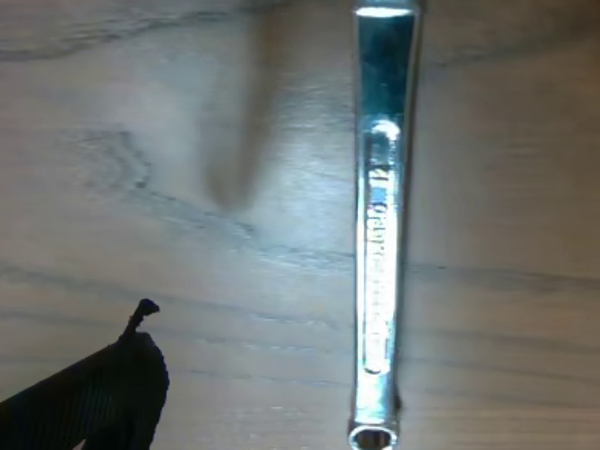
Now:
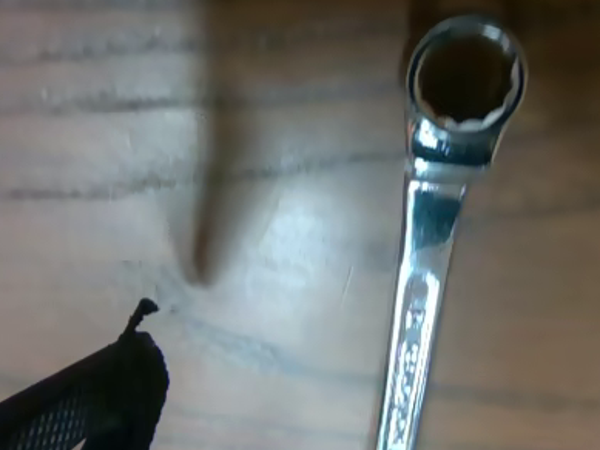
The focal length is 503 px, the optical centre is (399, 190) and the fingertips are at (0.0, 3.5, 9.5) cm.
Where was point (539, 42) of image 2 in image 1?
out of view
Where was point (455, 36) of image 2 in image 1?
out of view
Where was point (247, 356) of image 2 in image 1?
[222, 234]
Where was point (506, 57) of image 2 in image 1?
out of view
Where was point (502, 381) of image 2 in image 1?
[486, 258]
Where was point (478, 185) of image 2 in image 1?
[437, 16]
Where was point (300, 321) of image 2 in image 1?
[269, 191]
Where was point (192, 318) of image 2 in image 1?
[161, 193]
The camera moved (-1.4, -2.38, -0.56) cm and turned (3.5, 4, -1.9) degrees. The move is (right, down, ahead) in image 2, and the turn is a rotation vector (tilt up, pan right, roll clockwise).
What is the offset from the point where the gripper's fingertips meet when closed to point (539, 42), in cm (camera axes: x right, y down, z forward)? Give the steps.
In image 1: out of view, so can't triangulate
Depth by eye ≈ 8.3 cm
Right of the camera = (x − centre x) × depth ÷ focal length = (539 − 399) × 8.3 ÷ 503 = 2.3 cm
Down from the camera = (y − centre y) × depth ÷ focal length = (42 − 190) × 8.3 ÷ 503 = -2.4 cm
From the fingertips = (right, down, depth) − fingertips = (2.3, -2.4, 8.3) − (0.0, 3.5, 9.5) = (2.3, -5.9, -1.2) cm
Between the fingers? no
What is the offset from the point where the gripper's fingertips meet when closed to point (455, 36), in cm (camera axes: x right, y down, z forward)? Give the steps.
In image 1: out of view, so can't triangulate
Depth by eye ≈ 7.5 cm
Right of the camera = (x − centre x) × depth ÷ focal length = (455 − 399) × 7.5 ÷ 503 = 0.8 cm
Down from the camera = (y − centre y) × depth ÷ focal length = (36 − 190) × 7.5 ÷ 503 = -2.3 cm
From the fingertips = (right, down, depth) − fingertips = (0.8, -2.3, 7.5) − (0.0, 3.5, 9.5) = (0.8, -5.8, -2.0) cm
Between the fingers? no
